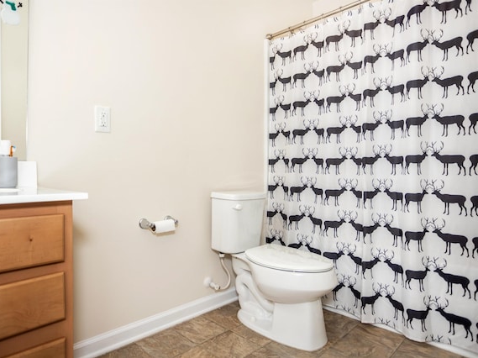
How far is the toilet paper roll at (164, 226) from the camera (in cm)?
165.3
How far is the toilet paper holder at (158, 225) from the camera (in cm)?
162.6
